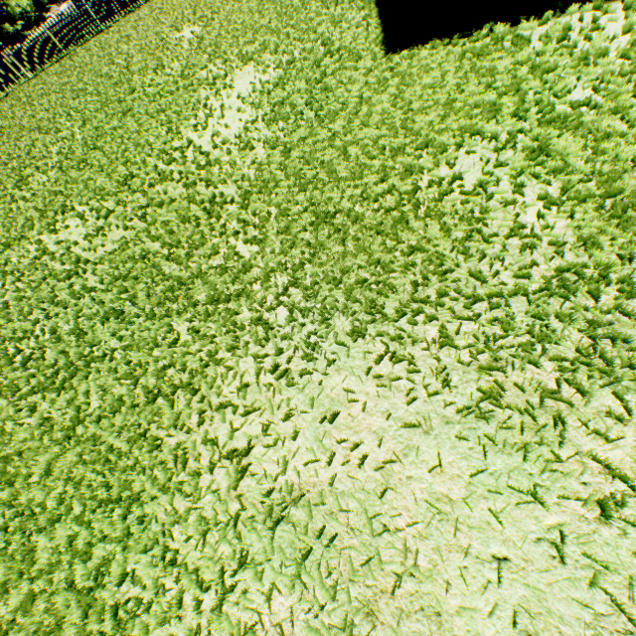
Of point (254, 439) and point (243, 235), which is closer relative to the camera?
point (254, 439)

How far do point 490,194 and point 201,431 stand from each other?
3167 mm

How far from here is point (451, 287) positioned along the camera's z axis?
2.49 metres

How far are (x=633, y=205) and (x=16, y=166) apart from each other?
13.1m

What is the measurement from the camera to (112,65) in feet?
37.0

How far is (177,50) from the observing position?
30.0 feet

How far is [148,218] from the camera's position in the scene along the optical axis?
480cm

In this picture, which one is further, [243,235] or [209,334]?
[243,235]

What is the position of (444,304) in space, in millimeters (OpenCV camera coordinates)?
(949, -101, 2383)

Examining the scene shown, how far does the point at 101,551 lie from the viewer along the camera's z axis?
2.37 meters

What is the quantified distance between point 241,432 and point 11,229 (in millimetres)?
7530

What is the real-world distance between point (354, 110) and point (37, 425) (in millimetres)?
5160

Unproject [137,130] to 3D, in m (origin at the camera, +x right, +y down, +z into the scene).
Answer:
(-3.88, -4.03, 6.84)

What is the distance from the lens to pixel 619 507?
1.55 metres

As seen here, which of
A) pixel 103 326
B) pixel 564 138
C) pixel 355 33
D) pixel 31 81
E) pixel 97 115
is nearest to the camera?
pixel 564 138

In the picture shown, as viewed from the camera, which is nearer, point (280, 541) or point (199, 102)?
point (280, 541)

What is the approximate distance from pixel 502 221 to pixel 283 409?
2341 mm

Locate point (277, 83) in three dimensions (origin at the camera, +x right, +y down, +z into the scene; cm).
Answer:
(-69, -403, 547)

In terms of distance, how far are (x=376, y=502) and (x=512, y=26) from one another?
5.58 meters

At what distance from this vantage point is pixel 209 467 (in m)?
2.37

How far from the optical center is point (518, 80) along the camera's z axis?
10.9 ft

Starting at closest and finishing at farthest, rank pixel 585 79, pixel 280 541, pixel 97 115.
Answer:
pixel 280 541, pixel 585 79, pixel 97 115

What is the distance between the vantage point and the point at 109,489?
2.64 meters
